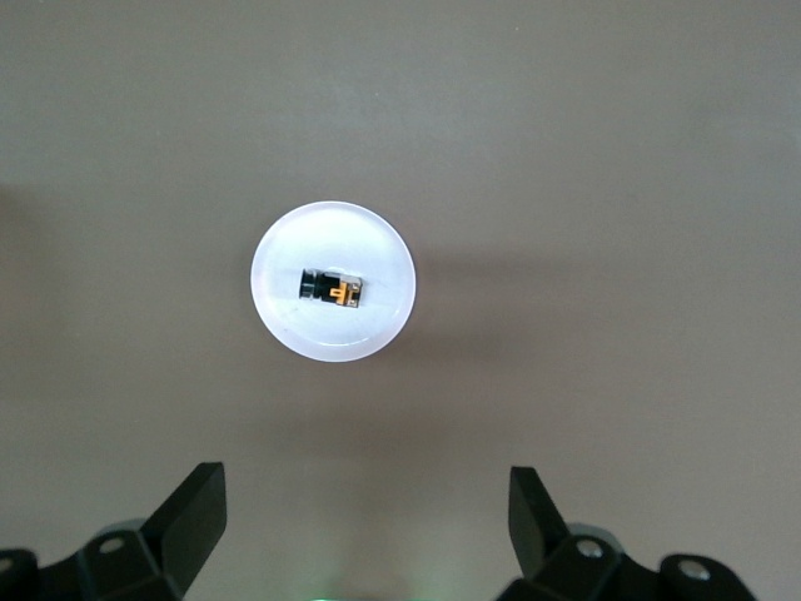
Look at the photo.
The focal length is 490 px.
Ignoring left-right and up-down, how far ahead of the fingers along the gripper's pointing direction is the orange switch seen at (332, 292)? Estimated 37.2 cm.
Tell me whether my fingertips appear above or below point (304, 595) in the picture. In the picture, the fingertips are above point (304, 595).
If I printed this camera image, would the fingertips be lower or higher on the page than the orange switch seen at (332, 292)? In the camera image, the fingertips appear lower than the orange switch seen at (332, 292).
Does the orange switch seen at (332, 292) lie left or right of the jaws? Looks like left.
